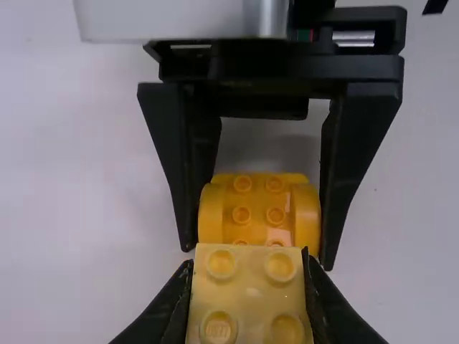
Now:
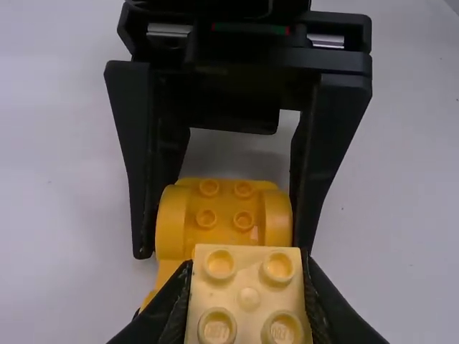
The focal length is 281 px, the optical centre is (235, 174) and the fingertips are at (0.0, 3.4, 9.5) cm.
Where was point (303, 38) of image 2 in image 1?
[329, 43]
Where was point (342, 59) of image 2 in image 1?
[370, 65]
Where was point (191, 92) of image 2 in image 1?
[220, 91]
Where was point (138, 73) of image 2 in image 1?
[168, 94]
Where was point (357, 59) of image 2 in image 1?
[387, 64]
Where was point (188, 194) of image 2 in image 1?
[223, 192]
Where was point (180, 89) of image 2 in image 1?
[209, 93]
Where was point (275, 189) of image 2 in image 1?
[306, 183]
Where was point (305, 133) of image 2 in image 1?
[332, 135]
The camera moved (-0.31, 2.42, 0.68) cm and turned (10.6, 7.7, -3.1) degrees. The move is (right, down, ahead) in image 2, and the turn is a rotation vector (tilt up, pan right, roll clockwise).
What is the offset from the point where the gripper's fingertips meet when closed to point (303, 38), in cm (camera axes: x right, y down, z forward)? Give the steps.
Match in image 1: (329, 43)
Lens distortion: small
Without the rotation = (329, 43) rotated by (-10.6, -7.7, 3.1) degrees = (289, 109)
Shift in y = 109 - 38 = 71 px
Pixels from centre = 109 - 174 = -65 px
Depth = (focal length * move down - pixels from centre * move ahead) / shift = (281 * 2.42 - (-65) * 0.68) / 71 = (680.02 - (-44.2)) / 71 = 724.22 / 71 = 10.2 cm
Right of the camera = (x - centre x) * depth / focal length = (303 - 235) * 10.2 / 281 = 2.5 cm
Down from the camera = (y - centre y) * depth / focal length = (38 - 174) * 10.2 / 281 = -4.9 cm
Offset = (right, down, depth) - fingertips = (2.5, -4.9, 10.2) - (0.0, 3.4, 9.5) = (2.5, -8.3, 0.7) cm
Would the fingertips close on that exact spot? no
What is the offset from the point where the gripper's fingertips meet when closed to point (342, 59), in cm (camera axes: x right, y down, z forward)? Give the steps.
Match in image 1: (370, 65)
Lens distortion: small
Without the rotation = (370, 65) rotated by (-10.6, -7.7, 3.1) degrees = (325, 131)
Shift in y = 131 - 59 = 72 px
Pixels from centre = 131 - 174 = -43 px
Depth = (focal length * move down - pixels from centre * move ahead) / shift = (281 * 2.42 - (-43) * 0.68) / 72 = (680.02 - (-29.24)) / 72 = 709.26 / 72 = 9.9 cm
Right of the camera = (x - centre x) * depth / focal length = (342 - 235) * 9.9 / 281 = 3.8 cm
Down from the camera = (y - centre y) * depth / focal length = (59 - 174) * 9.9 / 281 = -4.1 cm
Offset = (right, down, depth) - fingertips = (3.8, -4.1, 9.9) - (0.0, 3.4, 9.5) = (3.8, -7.5, 0.4) cm
Would the fingertips close on that exact spot? no
